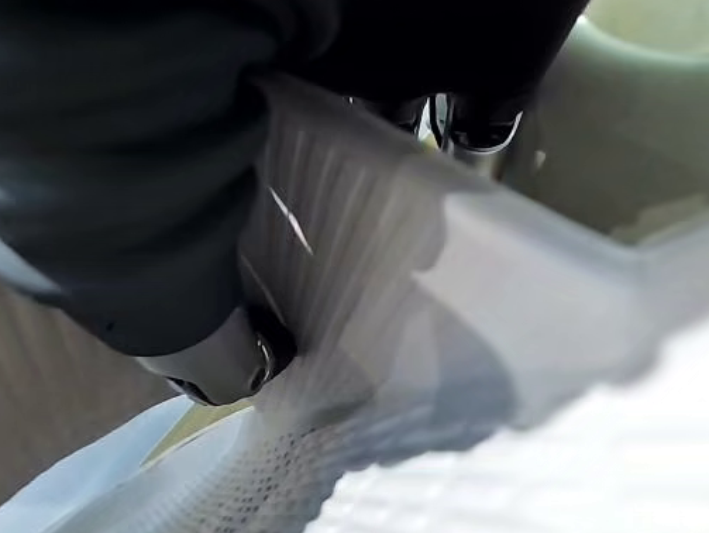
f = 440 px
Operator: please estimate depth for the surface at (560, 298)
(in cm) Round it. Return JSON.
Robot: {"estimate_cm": 6}
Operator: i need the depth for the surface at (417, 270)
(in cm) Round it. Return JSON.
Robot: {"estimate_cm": 7}
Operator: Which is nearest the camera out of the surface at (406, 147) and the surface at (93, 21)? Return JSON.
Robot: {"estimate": "surface at (93, 21)"}
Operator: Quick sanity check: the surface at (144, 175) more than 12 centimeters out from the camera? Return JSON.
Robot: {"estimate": false}
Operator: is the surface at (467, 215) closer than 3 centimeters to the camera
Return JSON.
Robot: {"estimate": false}
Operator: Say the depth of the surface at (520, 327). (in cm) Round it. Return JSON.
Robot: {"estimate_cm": 7}
